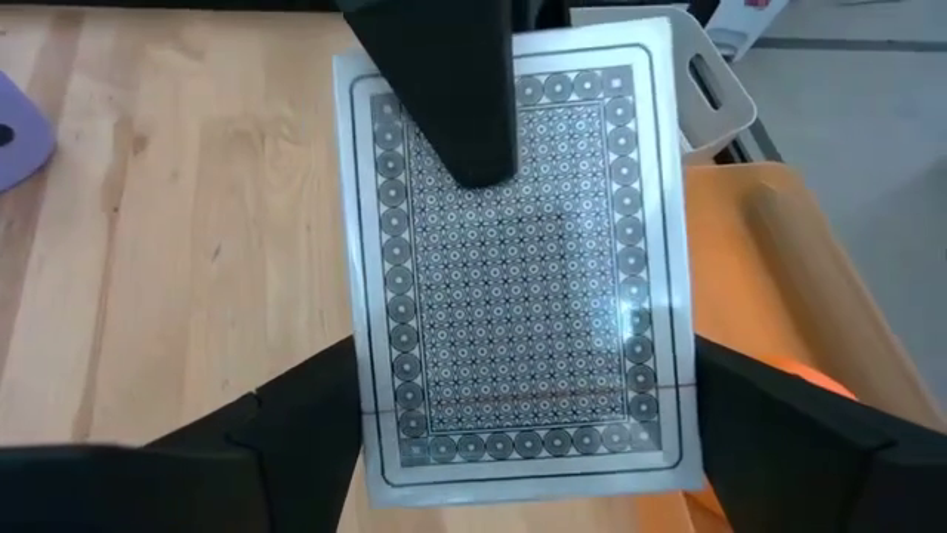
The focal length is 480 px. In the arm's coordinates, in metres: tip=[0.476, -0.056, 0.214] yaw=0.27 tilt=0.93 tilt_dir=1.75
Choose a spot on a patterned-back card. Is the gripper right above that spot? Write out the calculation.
Patterned-back card: at (521, 290)
Spot straight below the gripper: (521, 350)
Gap right in the picture ≈ -0.004 m
Gap up in the picture ≈ 0.005 m
Picture right, in the arm's axes = (cos(yaw), sin(yaw)) = (cos(0.27), sin(0.27)) = (0.964, 0.267)
Picture up, in the arm's axes = (-sin(yaw), cos(yaw)) = (-0.267, 0.964)
Move = gap right · picture right + gap up · picture up = -0.004 · (0.964, 0.267) + 0.005 · (-0.267, 0.964) = (-0.005, 0.004) m
Target = tip + move = (0.476, -0.056) + (-0.005, 0.004) = (0.471, -0.052) m
Distance to move = √((-0.005)² + 0.004²) = 0.006 m
Lined up (within 0.02 m)? 0.006 < 0.02, so yes
